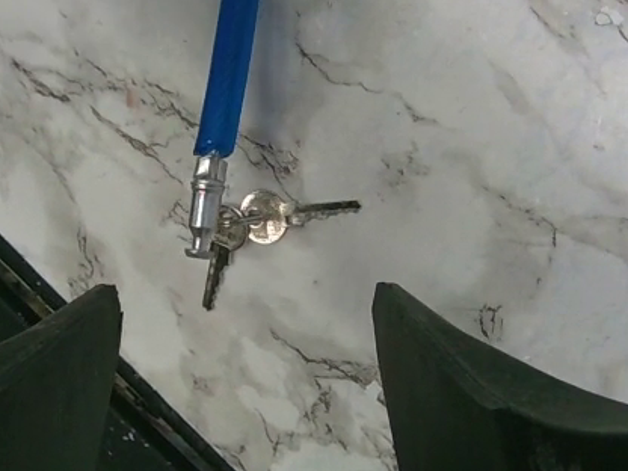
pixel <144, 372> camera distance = 0.251 m
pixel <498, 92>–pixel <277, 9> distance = 0.079 m
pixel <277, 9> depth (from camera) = 0.201 m
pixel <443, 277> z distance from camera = 0.211 m
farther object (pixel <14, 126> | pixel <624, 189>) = pixel <14, 126>
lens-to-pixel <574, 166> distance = 0.192 m
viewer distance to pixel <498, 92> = 0.192 m
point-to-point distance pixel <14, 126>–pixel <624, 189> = 0.228 m
